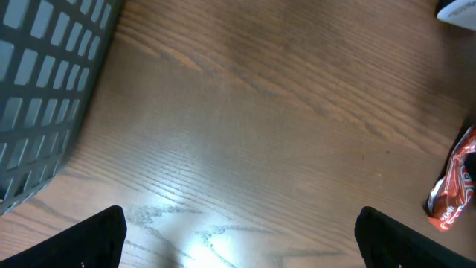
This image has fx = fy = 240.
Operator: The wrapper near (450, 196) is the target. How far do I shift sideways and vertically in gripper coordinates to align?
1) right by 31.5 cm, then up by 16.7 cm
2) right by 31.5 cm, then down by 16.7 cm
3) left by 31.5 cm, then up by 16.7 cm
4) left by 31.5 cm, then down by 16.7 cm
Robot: 2
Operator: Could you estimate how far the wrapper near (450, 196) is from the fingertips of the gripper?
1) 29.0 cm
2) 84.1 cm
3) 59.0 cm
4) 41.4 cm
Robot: 4
